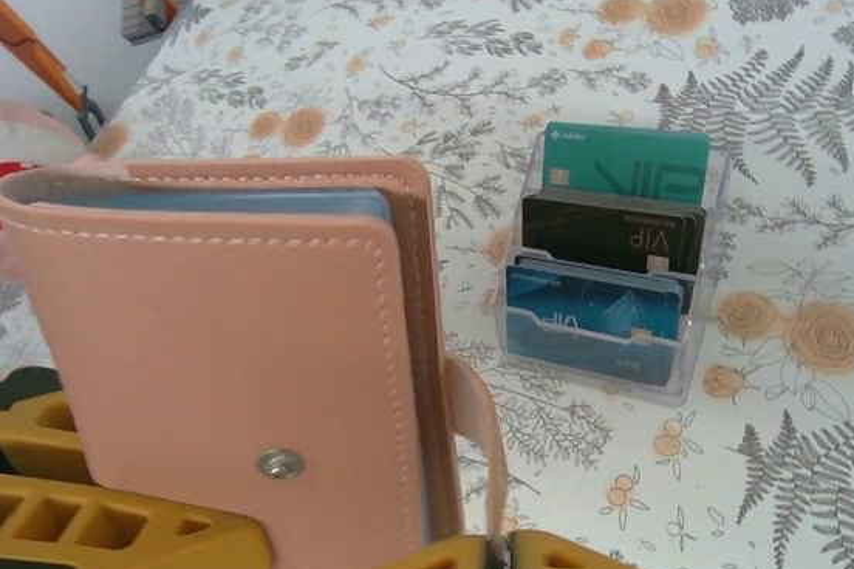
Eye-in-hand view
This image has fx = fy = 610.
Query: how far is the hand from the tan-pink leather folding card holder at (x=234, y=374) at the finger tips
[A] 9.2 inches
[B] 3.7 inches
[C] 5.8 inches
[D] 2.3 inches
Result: [D] 2.3 inches
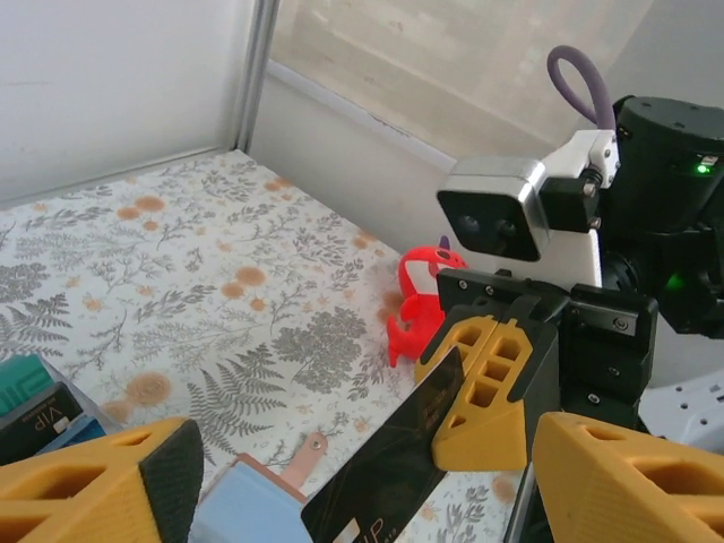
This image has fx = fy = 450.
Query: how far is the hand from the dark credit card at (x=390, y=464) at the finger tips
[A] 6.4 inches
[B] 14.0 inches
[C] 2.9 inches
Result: [C] 2.9 inches
